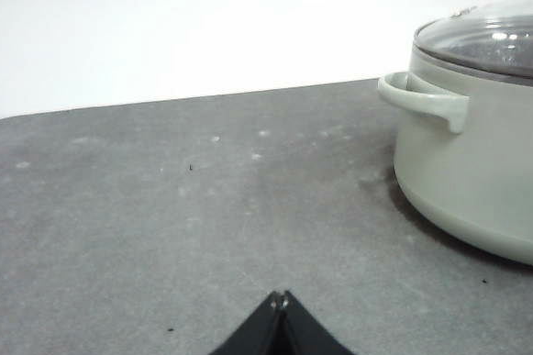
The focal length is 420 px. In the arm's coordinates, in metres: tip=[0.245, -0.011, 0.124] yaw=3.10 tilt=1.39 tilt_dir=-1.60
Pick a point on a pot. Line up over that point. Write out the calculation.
Pot: pixel (494, 175)
Spot straight below the gripper: below the picture
Error right in the picture ~ 0.133 m
Error up in the picture ~ 0.153 m
Picture right, in the arm's axes = (cos(yaw), sin(yaw)) = (cos(3.10), sin(3.10)) = (-0.999, 0.042)
Picture up, in the arm's axes = (-sin(yaw), cos(yaw)) = (-0.042, -0.999)
Move = error right * picture right + error up * picture up = 0.133 * (-0.999, 0.042) + 0.153 * (-0.042, -0.999) = (-0.139, -0.147) m
Target = tip + move = (0.245, -0.011) + (-0.139, -0.147) = (0.106, -0.158) m
Distance to move = sqrt((-0.139)**2 + (-0.147)**2) = 0.202 m
Lined up to begin with (within 0.02 m)? 0.202 >= 0.02, so no
